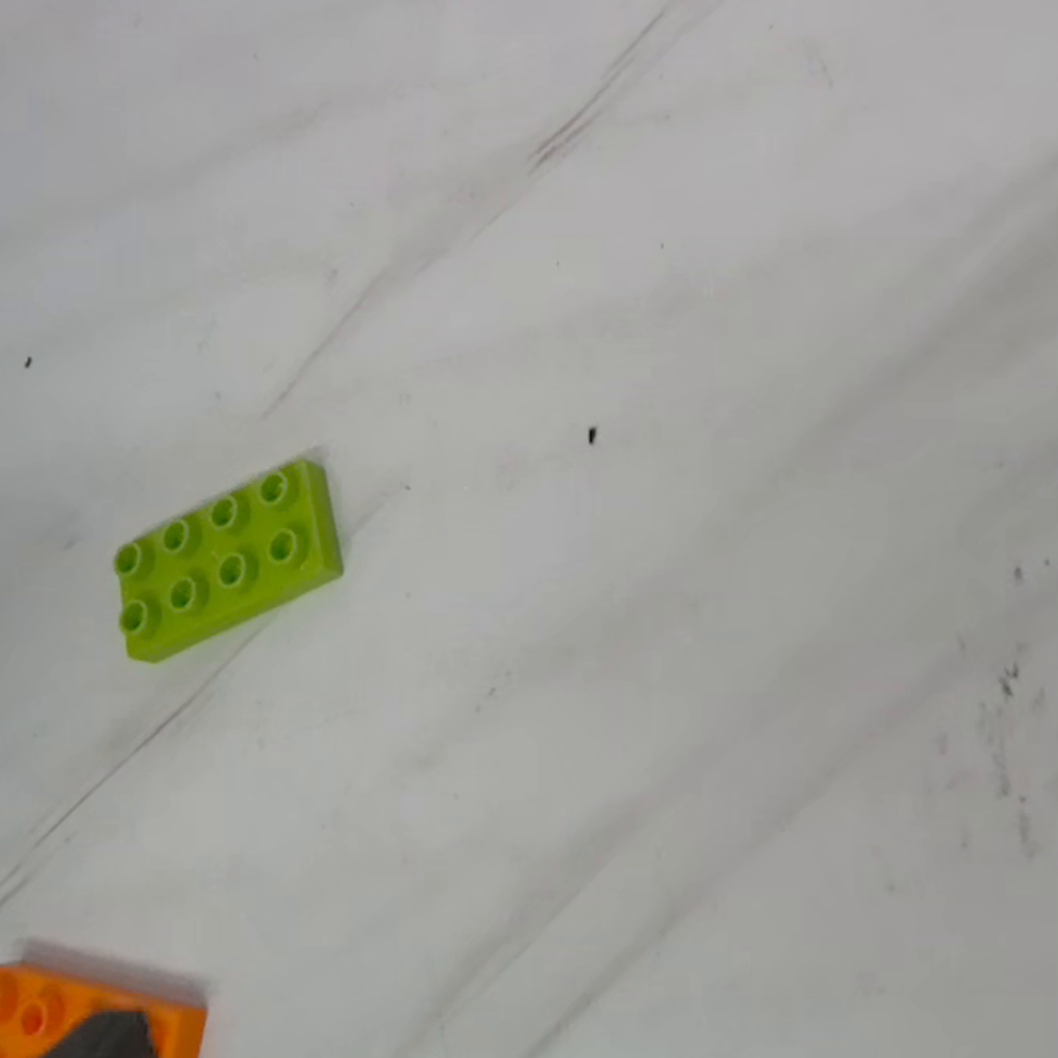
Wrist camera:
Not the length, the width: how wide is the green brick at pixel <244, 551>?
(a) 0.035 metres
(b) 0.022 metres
(a)

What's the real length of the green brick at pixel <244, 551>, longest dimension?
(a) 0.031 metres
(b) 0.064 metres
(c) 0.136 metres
(b)

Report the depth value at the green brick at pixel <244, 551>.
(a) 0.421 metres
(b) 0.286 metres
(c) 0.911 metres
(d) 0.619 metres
(b)

